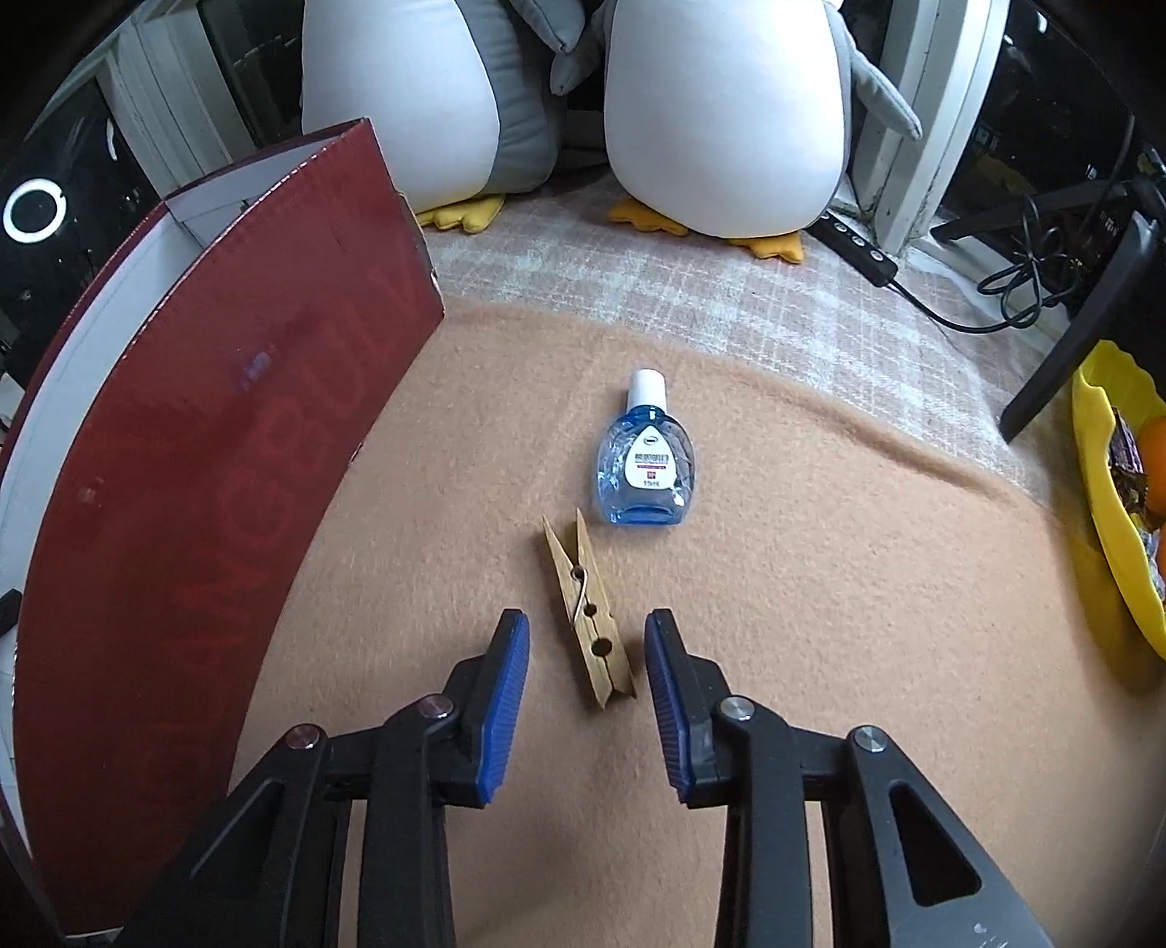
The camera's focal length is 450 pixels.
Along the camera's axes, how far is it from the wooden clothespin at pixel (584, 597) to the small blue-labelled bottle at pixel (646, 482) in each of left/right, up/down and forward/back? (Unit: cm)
right by 1.8, up by 3.3, forward by 0.4
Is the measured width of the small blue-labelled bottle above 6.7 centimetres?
no
